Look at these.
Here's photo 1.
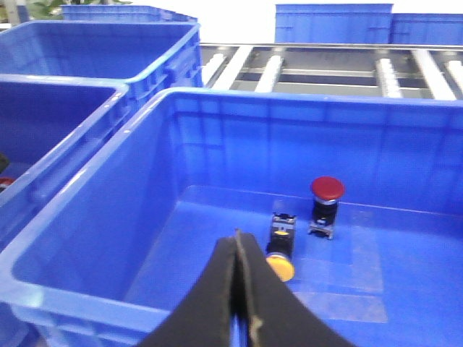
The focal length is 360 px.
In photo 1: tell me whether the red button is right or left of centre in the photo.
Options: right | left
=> right
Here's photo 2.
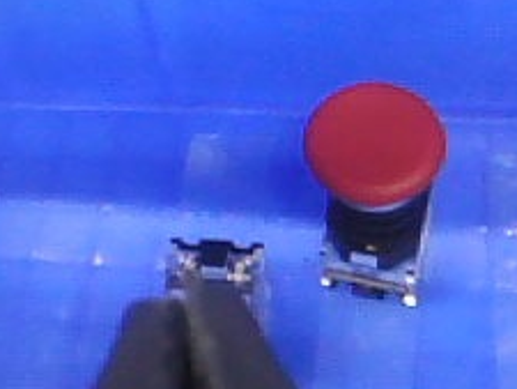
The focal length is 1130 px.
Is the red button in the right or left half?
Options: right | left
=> right
